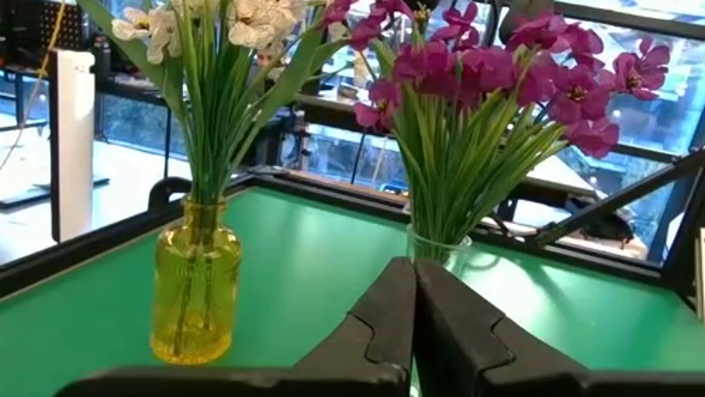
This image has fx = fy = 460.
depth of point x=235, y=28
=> 10.8 inches
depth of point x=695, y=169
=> 25.3 inches
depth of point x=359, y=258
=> 24.0 inches
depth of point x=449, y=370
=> 2.9 inches
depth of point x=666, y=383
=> 1.3 inches
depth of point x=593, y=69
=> 10.2 inches
